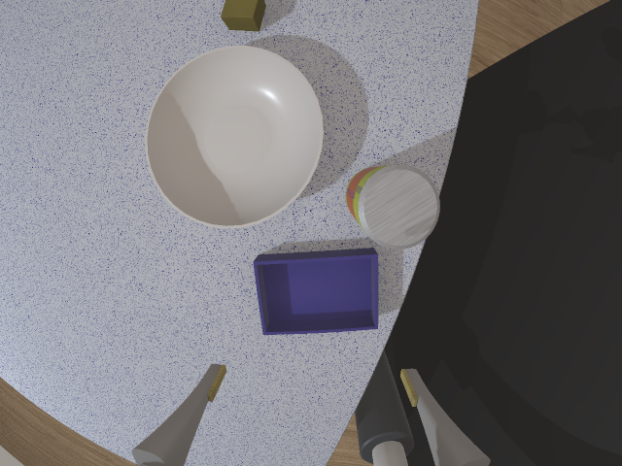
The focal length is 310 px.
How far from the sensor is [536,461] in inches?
10.65

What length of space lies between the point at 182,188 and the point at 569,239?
56.2 centimetres

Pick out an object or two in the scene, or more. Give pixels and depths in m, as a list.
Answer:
- can (394, 205): 0.223 m
- bowl (233, 137): 0.331 m
- block (243, 15): 0.271 m
- tray (318, 291): 0.364 m

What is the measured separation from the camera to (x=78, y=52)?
312mm

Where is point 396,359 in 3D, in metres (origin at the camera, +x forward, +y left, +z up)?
(0.948, -0.286, -0.426)

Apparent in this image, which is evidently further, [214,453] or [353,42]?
[214,453]

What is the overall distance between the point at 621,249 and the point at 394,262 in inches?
12.91

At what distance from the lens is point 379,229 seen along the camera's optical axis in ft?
0.75

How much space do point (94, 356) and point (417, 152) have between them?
0.58 m

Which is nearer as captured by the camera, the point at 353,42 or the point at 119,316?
the point at 353,42

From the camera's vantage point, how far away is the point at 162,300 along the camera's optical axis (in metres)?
0.38

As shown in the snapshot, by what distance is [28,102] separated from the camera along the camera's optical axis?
1.068 feet

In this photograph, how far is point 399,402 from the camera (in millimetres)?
478

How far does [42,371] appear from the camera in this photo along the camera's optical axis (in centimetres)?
42.8

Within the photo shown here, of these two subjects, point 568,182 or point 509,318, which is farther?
point 509,318

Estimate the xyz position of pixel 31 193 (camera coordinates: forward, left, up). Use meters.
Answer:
(0.355, 0.458, 0.065)

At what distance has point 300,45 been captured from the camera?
312mm

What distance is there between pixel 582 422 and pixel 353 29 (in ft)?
1.89
